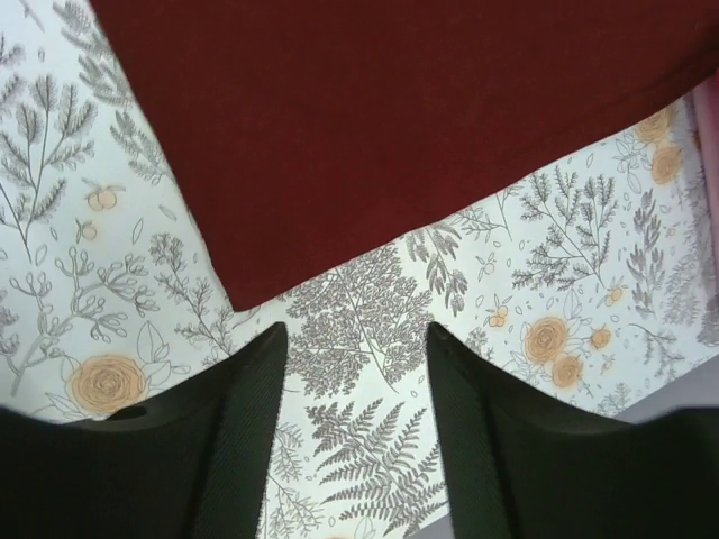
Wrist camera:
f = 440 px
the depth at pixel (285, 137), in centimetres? 24.3 centimetres
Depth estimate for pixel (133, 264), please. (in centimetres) 23.8 centimetres
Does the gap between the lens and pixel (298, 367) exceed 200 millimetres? Yes
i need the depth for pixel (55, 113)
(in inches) 8.2 inches
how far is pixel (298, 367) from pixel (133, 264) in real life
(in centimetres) 11.6 centimetres
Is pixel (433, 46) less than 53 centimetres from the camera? Yes
